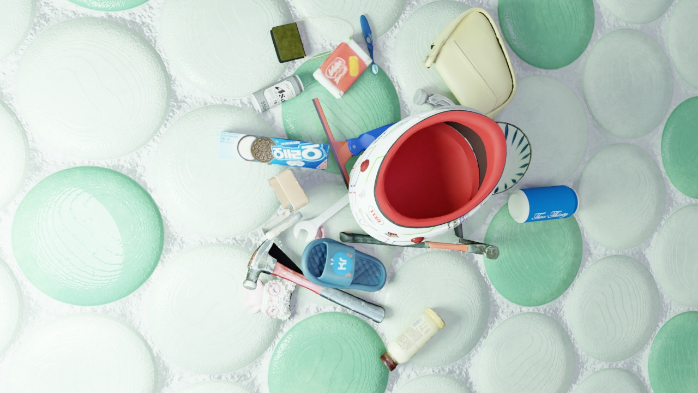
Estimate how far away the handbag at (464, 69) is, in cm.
112.1
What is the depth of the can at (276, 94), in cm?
103.9
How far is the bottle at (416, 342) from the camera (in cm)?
112.2
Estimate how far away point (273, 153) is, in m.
1.004
